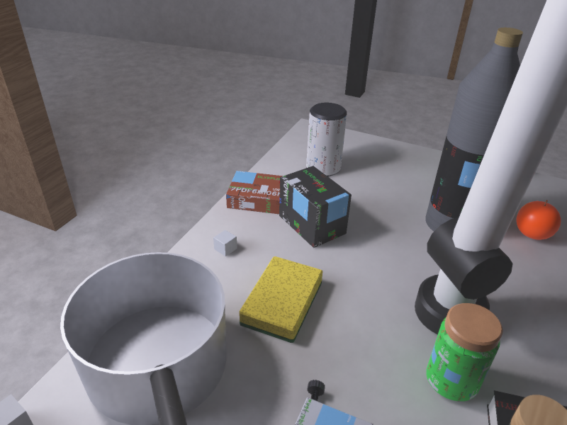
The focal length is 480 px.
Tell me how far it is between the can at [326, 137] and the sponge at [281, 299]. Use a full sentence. The Euclidean distance from the can at [326, 137] to the sponge at [281, 299] measures 34.2 cm.
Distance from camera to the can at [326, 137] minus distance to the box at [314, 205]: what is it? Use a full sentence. The depth of the can at [326, 137] exceeds that of the box at [314, 205] by 15.1 cm.
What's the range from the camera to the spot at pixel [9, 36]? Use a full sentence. From the viewpoint of this photo, the spot at pixel [9, 36] is 145.8 cm away.
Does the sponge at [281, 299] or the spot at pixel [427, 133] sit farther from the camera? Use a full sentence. Of the two, the sponge at [281, 299] and the spot at pixel [427, 133], the farther is the spot at pixel [427, 133].
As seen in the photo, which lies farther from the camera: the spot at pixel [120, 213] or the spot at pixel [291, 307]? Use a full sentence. Checking the spot at pixel [120, 213] against the spot at pixel [291, 307], the farther from the camera turns out to be the spot at pixel [120, 213].
